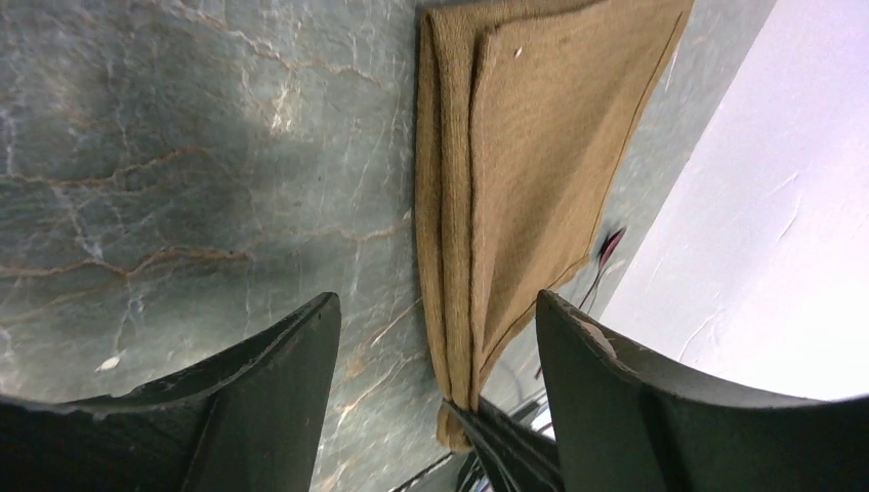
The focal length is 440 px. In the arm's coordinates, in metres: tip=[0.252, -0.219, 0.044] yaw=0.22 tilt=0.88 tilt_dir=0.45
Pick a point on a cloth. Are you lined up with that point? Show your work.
Cloth: pixel (541, 69)
Spot straight below the gripper: (361, 256)
Error right in the picture ≈ 0.093 m
Error up in the picture ≈ 0.049 m
Picture right, in the arm's axes = (cos(yaw), sin(yaw)) = (cos(0.22), sin(0.22)) = (0.976, 0.218)
Picture up, in the arm's axes = (-sin(yaw), cos(yaw)) = (-0.218, 0.976)
Move = error right × picture right + error up × picture up = 0.093 × (0.976, 0.218) + 0.049 × (-0.218, 0.976) = (0.080, 0.068) m
Target = tip + move = (0.252, -0.219) + (0.080, 0.068) = (0.332, -0.151) m
Length of the move = √(0.080² + 0.068²) = 0.105 m
Lined up (within 0.02 m)? 0.105 ≥ 0.02, so no
